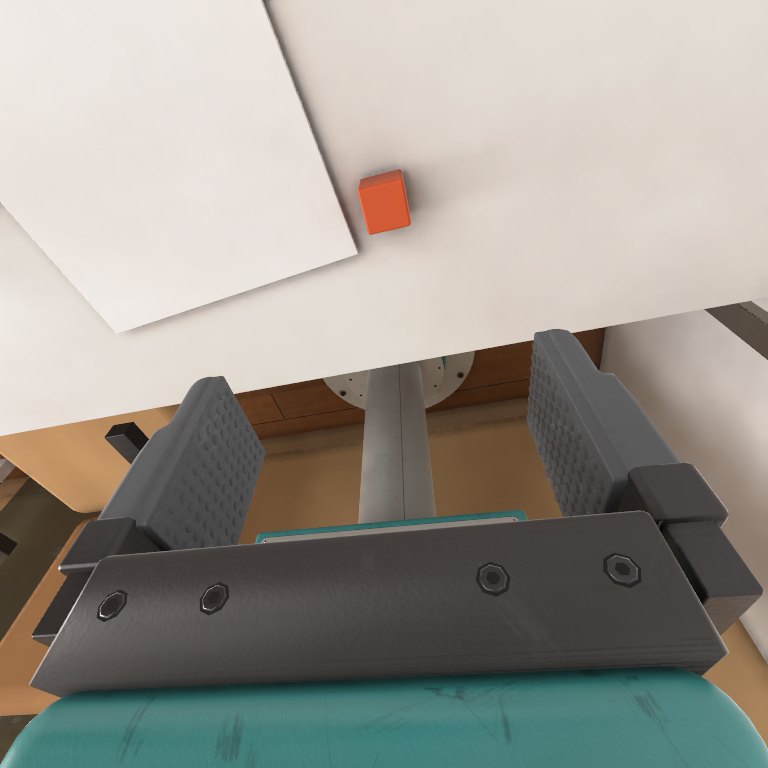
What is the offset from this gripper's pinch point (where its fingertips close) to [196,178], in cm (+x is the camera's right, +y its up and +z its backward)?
(-14.5, 16.5, -17.5)

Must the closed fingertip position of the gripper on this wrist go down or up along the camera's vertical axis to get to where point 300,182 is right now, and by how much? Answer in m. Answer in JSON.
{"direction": "up", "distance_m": 0.162}

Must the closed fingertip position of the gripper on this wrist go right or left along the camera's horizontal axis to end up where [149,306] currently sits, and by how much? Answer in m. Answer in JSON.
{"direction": "left", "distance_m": 0.223}

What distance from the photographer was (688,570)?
6.1cm

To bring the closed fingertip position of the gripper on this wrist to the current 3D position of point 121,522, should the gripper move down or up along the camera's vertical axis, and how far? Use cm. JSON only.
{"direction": "down", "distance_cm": 2.4}

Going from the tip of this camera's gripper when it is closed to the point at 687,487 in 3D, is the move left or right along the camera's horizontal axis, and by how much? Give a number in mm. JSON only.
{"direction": "right", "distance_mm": 53}

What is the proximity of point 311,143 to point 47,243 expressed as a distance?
0.248 metres

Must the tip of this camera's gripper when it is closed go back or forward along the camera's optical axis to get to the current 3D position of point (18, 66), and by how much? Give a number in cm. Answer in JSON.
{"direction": "forward", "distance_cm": 13.3}

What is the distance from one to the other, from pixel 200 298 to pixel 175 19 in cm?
19.7

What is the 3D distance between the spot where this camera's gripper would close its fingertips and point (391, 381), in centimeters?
96.5

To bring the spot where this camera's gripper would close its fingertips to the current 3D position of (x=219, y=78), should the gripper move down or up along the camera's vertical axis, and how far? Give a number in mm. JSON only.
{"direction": "up", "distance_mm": 212}

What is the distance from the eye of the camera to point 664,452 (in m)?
0.076

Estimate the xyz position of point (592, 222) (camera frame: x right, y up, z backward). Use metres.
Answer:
(0.175, 0.136, -0.332)

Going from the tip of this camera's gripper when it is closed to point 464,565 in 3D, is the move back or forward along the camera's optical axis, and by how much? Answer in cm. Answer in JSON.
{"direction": "back", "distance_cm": 7.2}

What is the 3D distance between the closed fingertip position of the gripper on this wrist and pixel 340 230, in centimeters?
24.2

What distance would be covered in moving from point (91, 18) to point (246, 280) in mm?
185

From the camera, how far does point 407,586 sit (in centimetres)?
5.9

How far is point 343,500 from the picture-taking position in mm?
1361

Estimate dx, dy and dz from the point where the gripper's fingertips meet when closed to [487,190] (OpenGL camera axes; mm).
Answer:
(83, 160, -185)

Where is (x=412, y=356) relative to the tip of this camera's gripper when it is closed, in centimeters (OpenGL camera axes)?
(3.1, 3.5, -29.1)
